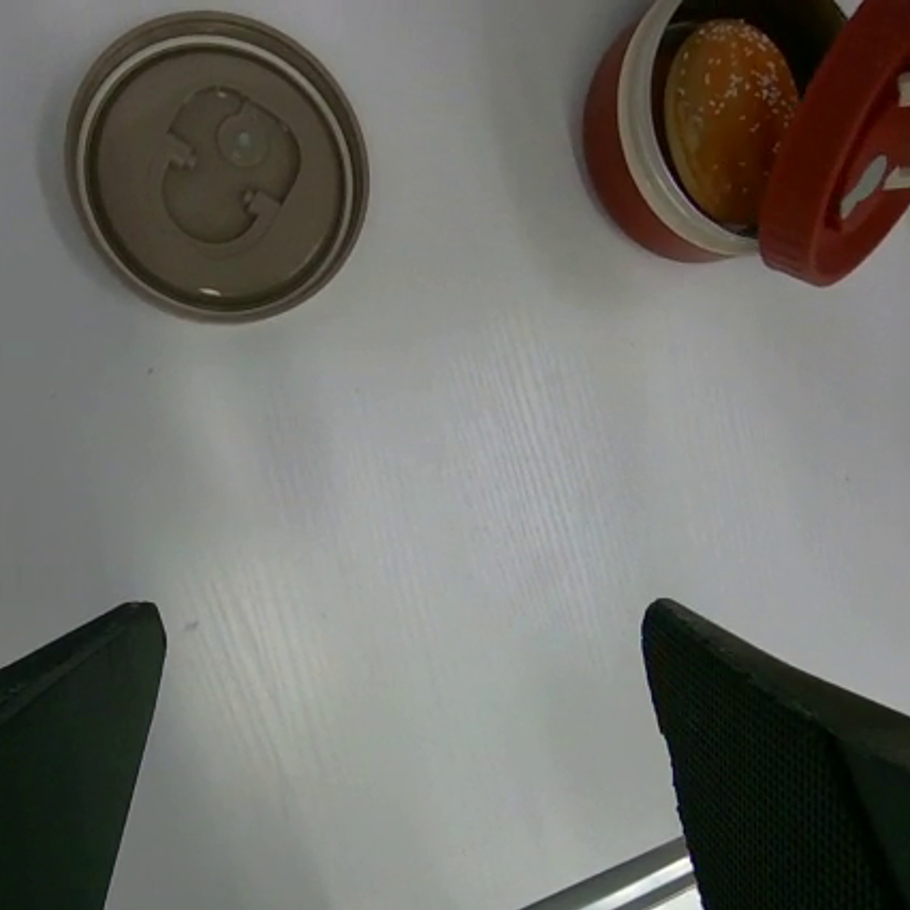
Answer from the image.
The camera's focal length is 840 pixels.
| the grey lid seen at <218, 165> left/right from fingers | 7.2 cm to the left |
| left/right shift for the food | 13.7 cm to the right |
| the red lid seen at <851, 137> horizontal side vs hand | Right |
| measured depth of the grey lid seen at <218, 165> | 33.3 cm |
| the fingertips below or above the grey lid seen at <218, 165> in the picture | Below |
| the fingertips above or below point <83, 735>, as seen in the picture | Above |
